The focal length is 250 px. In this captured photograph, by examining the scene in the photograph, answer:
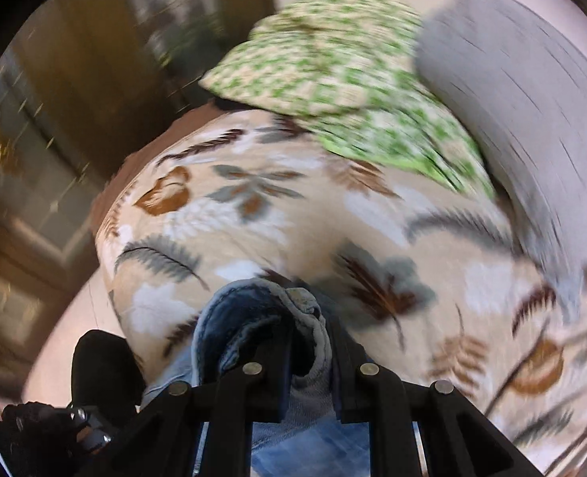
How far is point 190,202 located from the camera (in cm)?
39.9

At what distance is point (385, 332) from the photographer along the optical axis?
0.262 m

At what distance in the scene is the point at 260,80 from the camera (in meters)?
0.437

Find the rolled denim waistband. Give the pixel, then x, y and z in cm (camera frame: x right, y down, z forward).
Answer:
(263,307), at (-1.4, 3.2, 11.1)

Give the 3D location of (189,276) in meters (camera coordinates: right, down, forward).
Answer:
(-0.153, 0.054, 0.333)

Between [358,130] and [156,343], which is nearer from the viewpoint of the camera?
[156,343]

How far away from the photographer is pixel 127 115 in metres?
0.689

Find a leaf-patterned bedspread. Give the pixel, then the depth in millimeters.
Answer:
[263,215], 364 millimeters

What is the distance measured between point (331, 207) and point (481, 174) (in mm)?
261

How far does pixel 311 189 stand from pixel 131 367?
1.378 ft

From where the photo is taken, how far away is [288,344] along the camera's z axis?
0.300 feet

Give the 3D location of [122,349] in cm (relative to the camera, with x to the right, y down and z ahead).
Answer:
(-29.6, 18.0, 31.1)

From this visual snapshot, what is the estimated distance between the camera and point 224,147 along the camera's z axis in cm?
46.8

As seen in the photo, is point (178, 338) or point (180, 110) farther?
point (180, 110)

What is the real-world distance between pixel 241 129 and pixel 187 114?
0.731 ft

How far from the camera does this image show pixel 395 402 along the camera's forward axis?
5.6cm

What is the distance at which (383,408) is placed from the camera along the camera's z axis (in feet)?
0.177

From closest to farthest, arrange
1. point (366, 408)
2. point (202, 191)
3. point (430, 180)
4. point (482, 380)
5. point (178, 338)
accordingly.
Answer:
point (366, 408) → point (482, 380) → point (178, 338) → point (430, 180) → point (202, 191)

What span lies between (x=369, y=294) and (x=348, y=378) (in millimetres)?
229
